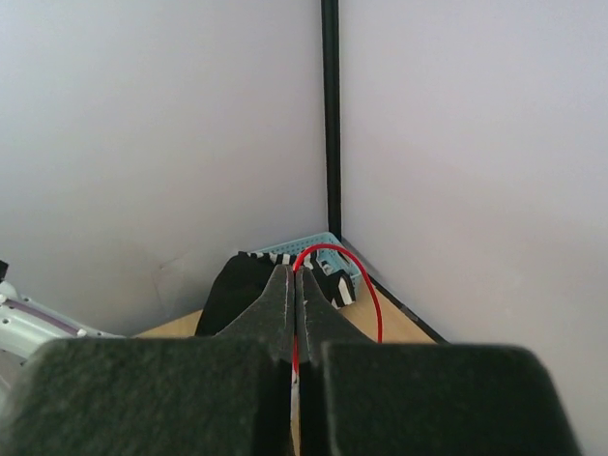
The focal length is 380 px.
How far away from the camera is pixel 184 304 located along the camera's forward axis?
103.9 centimetres

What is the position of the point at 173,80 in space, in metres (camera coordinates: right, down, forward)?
(-0.273, -0.309, 0.794)

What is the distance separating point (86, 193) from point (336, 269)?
2.112 ft

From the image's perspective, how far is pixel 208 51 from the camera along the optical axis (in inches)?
31.62

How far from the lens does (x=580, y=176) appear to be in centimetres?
50.9

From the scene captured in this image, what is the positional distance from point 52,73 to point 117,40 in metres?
0.132

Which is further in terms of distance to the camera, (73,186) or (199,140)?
(199,140)

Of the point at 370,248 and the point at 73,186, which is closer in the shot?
the point at 73,186

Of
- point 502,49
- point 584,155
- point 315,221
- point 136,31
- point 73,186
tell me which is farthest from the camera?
point 315,221

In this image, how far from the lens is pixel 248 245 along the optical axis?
3.492ft

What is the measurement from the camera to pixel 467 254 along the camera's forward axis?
0.739 meters

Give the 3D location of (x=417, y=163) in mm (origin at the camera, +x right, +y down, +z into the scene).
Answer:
(235, -133, 786)

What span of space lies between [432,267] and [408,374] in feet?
2.840

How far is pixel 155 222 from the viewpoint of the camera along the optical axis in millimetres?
903

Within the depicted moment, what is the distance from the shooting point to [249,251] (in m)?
1.073

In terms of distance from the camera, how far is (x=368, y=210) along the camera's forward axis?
39.70 inches

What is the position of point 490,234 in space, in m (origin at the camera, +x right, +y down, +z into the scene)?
(0.334, 0.011, 0.674)

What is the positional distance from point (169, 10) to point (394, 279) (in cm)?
79.6

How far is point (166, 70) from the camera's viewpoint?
2.557 ft

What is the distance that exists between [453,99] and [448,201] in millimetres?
193

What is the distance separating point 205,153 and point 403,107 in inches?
17.97

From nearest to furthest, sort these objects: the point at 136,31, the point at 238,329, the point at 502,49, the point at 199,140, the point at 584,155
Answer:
1. the point at 238,329
2. the point at 584,155
3. the point at 502,49
4. the point at 136,31
5. the point at 199,140
